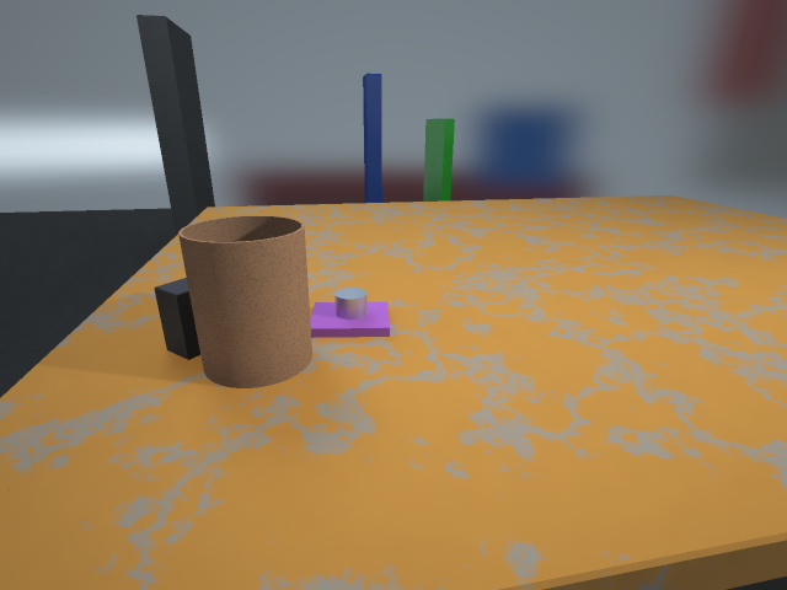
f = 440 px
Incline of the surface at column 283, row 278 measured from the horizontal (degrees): 90
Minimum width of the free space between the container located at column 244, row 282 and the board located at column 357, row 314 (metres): 0.007
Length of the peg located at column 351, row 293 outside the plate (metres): 0.019
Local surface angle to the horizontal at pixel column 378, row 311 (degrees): 0
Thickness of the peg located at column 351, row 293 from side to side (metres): 0.028
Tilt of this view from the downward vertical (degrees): 68
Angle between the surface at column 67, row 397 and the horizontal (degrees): 0
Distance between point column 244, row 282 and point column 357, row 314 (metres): 0.128
